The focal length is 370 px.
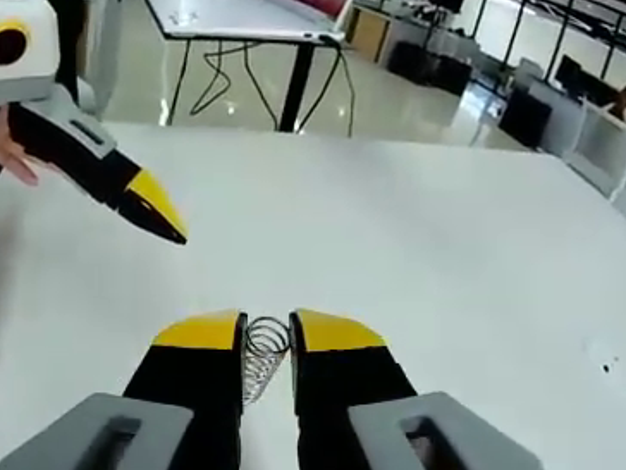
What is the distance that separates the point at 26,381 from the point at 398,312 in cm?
29.5

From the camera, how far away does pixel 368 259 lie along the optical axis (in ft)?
1.219

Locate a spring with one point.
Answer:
(263, 357)

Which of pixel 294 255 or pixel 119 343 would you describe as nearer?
pixel 119 343

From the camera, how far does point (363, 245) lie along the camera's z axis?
388 millimetres

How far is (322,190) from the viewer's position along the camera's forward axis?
45.5 centimetres

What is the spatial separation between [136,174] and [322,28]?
1.373 feet

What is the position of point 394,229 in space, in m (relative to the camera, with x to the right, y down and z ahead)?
(0.097, -0.004, 0.429)

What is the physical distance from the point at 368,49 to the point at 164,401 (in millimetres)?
5023

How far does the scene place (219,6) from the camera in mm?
496

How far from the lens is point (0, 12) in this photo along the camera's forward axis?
9.8cm

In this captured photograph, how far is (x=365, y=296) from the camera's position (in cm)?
32.7

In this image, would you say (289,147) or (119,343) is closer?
(119,343)

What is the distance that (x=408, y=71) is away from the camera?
4.306m

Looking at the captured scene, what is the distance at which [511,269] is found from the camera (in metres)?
0.433

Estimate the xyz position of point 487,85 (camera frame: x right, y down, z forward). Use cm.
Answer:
(252.7, -194.0, 439.1)

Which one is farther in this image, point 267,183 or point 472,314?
point 267,183

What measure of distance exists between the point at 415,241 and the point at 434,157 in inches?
11.59
